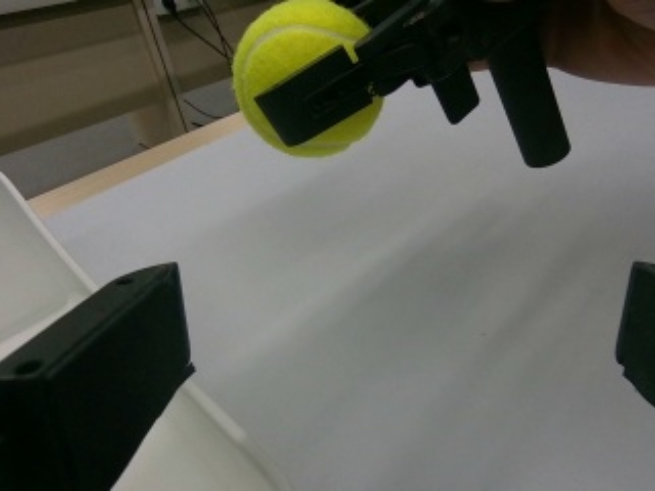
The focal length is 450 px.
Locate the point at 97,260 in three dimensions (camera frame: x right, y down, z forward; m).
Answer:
(-0.168, 0.011, 0.342)

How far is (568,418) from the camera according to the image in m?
0.199

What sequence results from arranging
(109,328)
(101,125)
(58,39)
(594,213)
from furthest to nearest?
1. (101,125)
2. (58,39)
3. (594,213)
4. (109,328)

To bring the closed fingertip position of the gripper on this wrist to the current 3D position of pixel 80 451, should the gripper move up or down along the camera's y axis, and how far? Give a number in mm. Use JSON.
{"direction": "down", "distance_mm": 21}

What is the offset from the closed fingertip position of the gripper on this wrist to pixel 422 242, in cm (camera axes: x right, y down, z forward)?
(4.9, -1.0, 20.3)

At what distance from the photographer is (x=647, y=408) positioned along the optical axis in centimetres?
19.7

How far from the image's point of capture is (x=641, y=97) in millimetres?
477

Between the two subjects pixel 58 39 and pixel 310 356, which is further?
pixel 58 39

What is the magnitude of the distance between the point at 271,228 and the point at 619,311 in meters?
0.244

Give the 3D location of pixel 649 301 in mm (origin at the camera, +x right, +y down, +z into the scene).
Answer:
(60, 11, 78)

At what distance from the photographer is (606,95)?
0.490 metres

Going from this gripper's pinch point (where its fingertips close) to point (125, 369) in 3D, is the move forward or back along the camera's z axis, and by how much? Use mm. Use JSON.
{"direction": "back", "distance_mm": 37}

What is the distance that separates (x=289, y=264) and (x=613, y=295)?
0.208 metres

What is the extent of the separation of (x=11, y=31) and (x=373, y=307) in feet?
4.611

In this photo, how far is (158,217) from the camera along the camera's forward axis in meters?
0.380

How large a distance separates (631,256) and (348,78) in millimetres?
238

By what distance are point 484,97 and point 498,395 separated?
1.343ft

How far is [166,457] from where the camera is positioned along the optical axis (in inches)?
8.35

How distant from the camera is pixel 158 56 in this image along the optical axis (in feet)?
4.536

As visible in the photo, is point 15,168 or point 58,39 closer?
point 58,39

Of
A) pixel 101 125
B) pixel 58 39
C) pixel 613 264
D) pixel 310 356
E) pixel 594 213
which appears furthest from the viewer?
pixel 101 125

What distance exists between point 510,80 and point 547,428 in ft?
0.536

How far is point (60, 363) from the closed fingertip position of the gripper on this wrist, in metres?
0.075

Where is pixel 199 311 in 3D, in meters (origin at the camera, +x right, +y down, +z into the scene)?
(-0.079, 0.042, 0.286)

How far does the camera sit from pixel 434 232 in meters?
0.323

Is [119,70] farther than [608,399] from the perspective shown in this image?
Yes

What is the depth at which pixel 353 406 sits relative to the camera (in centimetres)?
21.9
